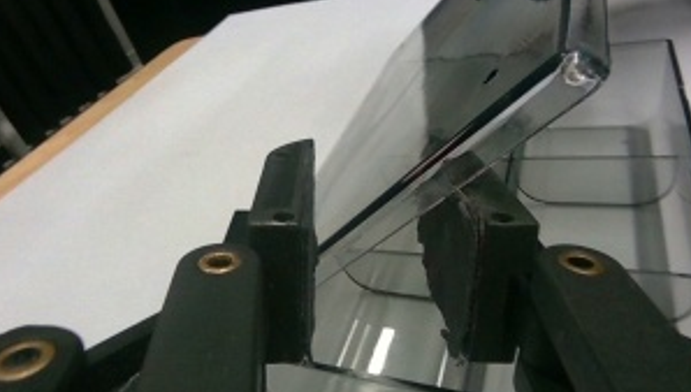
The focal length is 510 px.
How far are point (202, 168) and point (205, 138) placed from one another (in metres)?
0.04

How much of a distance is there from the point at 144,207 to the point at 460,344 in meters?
0.27

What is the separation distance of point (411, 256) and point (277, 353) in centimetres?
14.3

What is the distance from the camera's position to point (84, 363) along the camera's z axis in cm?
6.0

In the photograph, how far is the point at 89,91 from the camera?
7.319 ft

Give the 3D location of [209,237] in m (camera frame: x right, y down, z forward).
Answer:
(-0.074, 0.022, 0.271)

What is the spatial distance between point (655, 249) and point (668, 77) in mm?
74

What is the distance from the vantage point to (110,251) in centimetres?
28.6

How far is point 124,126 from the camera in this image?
43.2 centimetres

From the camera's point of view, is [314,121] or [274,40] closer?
[314,121]

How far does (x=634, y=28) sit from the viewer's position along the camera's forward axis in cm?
32.8

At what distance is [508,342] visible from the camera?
0.08 meters

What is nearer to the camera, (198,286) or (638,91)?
(198,286)

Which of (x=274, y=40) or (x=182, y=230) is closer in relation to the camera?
(x=182, y=230)

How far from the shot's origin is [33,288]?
27.6cm

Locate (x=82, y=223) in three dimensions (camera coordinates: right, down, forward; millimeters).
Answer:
(-171, 18, 319)

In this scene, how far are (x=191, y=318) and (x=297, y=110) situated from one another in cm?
31.3

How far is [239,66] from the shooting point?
18.55 inches

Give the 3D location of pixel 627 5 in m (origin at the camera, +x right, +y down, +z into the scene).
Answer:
(0.199, -0.135, 0.356)

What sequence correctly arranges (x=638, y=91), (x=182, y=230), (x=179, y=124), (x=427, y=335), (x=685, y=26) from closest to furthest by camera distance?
(x=427, y=335)
(x=638, y=91)
(x=182, y=230)
(x=685, y=26)
(x=179, y=124)

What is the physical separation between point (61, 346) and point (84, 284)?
237 mm

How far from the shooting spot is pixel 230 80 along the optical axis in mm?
448

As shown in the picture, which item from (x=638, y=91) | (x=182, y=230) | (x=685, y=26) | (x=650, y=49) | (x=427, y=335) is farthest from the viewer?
(x=685, y=26)
